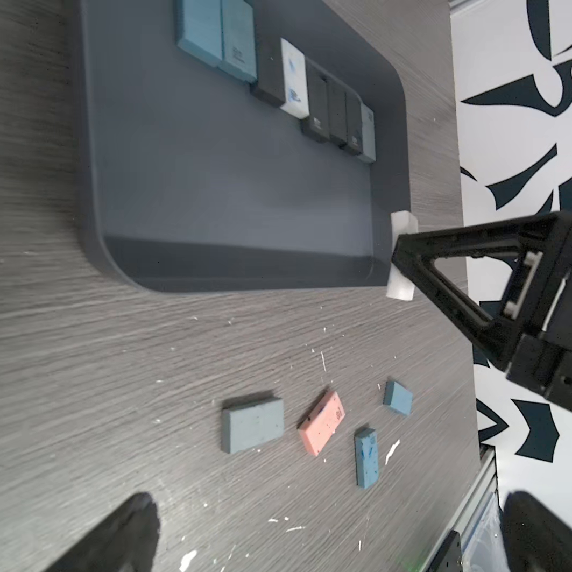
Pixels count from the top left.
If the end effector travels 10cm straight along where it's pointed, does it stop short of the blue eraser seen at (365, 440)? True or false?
True
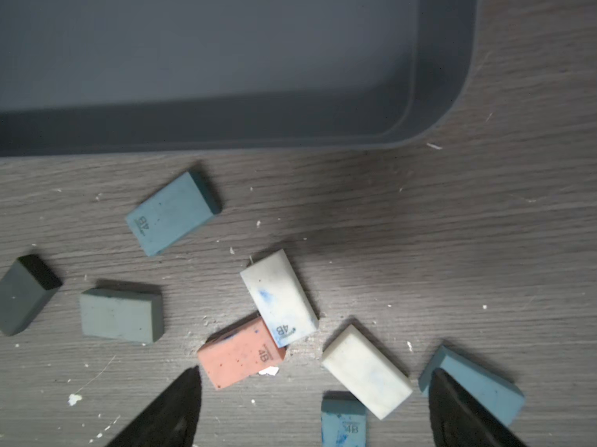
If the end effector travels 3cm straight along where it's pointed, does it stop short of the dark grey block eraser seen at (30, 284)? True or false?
True
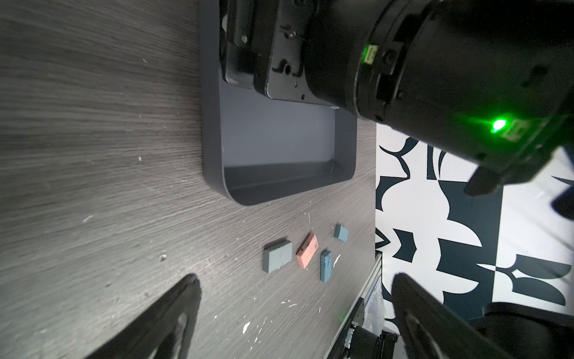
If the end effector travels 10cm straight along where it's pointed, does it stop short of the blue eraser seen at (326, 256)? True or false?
True
